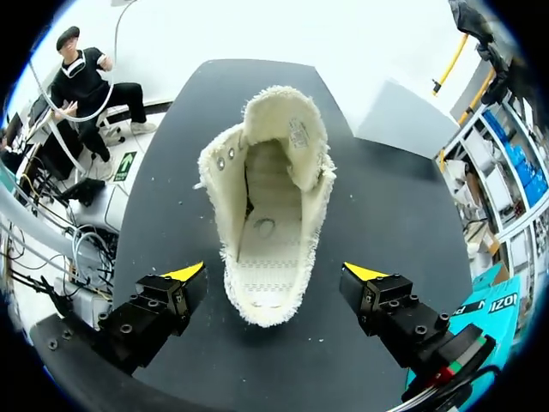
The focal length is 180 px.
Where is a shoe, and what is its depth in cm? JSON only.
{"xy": [270, 215], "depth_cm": 20.2}
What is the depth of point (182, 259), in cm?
17.2
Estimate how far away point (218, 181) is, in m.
0.13
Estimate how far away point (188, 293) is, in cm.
8.0
